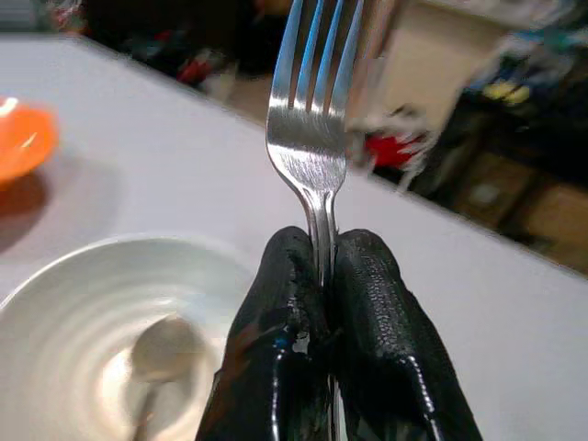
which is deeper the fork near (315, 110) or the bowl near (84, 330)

the bowl

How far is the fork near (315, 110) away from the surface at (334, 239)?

4.6 centimetres

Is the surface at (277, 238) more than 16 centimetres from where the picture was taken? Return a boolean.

false

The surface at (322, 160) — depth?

11.5 centimetres

